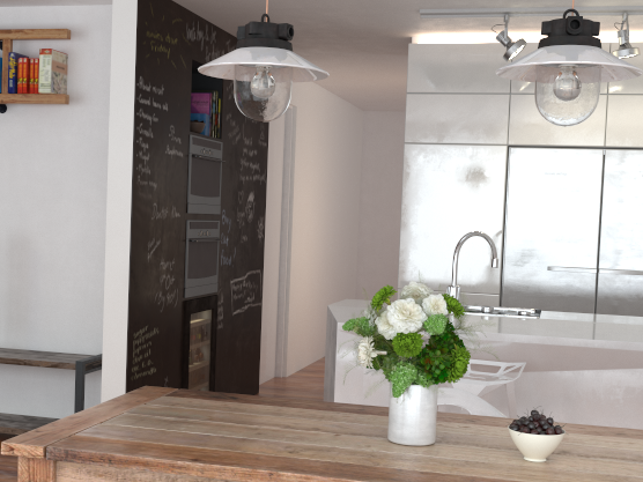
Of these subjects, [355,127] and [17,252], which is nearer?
[17,252]

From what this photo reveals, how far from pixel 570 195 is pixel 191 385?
2567 millimetres

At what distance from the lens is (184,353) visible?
606 centimetres

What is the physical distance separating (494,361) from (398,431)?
6.02 ft

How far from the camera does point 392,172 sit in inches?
438

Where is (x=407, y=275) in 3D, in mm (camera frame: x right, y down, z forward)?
(540, 219, 6474)

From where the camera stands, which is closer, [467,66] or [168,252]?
[168,252]

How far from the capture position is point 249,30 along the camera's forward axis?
9.38 feet

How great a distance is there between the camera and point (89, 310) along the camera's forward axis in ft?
19.4

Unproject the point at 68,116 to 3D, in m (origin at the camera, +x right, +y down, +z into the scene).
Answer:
(-1.47, -0.73, 5.93)

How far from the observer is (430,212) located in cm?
643

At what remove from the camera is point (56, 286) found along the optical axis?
235 inches

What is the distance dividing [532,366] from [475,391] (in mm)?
435

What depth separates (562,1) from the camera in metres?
5.42

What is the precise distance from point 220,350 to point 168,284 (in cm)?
109

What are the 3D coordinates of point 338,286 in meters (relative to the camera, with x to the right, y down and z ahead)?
(0.17, 0.46, 10.34)

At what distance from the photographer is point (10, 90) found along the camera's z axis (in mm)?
5831

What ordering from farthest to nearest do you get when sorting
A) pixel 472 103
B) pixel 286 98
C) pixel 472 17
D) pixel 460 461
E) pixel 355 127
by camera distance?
pixel 355 127 > pixel 472 103 > pixel 472 17 > pixel 286 98 > pixel 460 461

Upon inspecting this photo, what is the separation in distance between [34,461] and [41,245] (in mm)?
3538

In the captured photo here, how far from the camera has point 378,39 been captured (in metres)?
6.73

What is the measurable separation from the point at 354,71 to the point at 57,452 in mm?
6017

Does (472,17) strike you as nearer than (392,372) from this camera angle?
No

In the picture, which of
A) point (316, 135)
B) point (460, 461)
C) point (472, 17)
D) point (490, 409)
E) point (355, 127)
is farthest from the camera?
point (355, 127)
